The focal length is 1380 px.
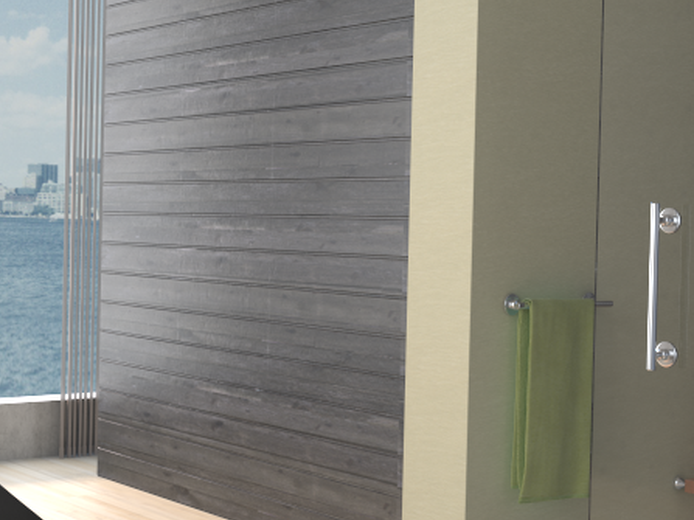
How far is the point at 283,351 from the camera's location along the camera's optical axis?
4863 millimetres

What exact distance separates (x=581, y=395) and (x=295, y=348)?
1.96m

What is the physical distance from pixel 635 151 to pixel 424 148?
0.56m

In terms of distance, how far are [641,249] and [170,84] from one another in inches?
129

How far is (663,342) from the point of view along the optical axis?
2482mm

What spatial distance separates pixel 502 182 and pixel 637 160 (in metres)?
0.41

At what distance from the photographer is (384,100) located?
4441mm

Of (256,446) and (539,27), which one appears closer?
(539,27)

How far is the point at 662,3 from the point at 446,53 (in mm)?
547

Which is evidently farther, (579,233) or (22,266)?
(22,266)

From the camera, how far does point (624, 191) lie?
256 centimetres

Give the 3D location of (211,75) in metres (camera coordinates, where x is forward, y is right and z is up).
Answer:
(5.23, -0.51, 0.70)

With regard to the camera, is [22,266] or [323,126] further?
[22,266]

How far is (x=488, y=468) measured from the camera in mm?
2891

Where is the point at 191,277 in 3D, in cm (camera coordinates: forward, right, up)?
(534, -60, -7)

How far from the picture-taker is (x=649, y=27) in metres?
2.51

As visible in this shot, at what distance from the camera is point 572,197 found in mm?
3023

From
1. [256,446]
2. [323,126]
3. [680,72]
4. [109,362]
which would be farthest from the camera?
[109,362]

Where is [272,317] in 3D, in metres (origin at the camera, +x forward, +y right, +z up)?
(4.91, -0.27, -0.20)

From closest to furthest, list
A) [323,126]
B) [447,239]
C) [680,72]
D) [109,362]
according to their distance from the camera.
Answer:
1. [680,72]
2. [447,239]
3. [323,126]
4. [109,362]

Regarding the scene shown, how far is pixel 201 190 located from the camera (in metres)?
5.29

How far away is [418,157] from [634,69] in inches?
23.0

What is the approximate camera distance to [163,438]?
5504 millimetres
